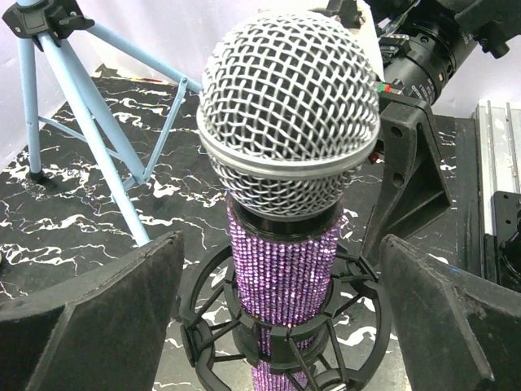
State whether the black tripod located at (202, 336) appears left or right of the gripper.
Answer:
Left
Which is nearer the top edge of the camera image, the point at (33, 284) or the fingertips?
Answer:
The fingertips
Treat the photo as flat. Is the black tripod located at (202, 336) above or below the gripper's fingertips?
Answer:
Below
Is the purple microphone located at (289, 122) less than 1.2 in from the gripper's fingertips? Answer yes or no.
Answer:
No
